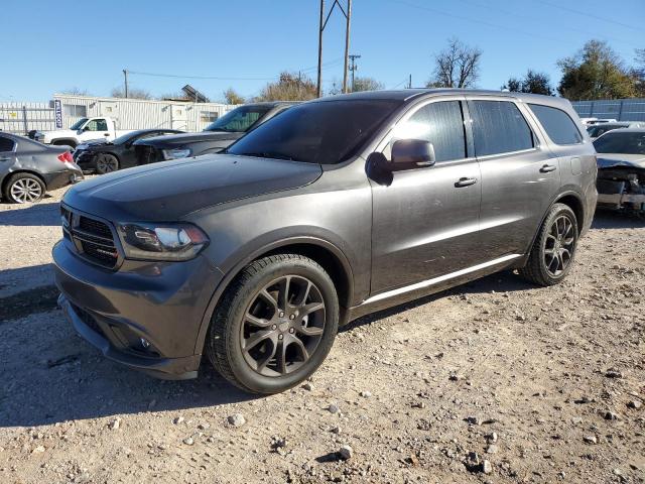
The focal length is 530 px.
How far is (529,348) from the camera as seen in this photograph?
3.77 meters

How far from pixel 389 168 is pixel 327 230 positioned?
0.64 metres

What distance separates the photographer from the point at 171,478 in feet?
7.81

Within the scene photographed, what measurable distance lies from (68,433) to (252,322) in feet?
3.55

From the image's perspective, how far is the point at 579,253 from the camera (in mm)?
6504

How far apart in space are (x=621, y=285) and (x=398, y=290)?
2.86 m

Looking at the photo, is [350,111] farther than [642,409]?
Yes

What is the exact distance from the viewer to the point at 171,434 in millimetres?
2715

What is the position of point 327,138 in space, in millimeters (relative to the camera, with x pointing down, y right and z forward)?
(-737, 32, 3756)

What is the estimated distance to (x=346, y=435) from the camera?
2.71 meters

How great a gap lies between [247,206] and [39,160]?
8.39 metres

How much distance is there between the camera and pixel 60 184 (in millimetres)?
9891

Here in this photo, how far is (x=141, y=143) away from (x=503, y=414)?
7091 mm

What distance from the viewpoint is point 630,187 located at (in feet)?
27.1

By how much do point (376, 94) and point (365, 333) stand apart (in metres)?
1.86

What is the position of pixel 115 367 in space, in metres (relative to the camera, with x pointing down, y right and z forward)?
(0.80, -1.32, 3.34)

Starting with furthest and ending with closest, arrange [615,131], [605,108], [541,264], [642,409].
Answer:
[605,108] > [615,131] > [541,264] > [642,409]

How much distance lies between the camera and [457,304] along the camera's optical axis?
4.63m

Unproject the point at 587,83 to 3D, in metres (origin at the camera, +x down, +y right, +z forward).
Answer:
(-14.76, 24.60, 48.97)

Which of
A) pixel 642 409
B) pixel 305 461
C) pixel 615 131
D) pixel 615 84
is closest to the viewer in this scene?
pixel 305 461

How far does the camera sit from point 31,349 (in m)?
3.53

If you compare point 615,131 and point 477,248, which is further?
point 615,131

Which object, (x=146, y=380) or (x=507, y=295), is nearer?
(x=146, y=380)
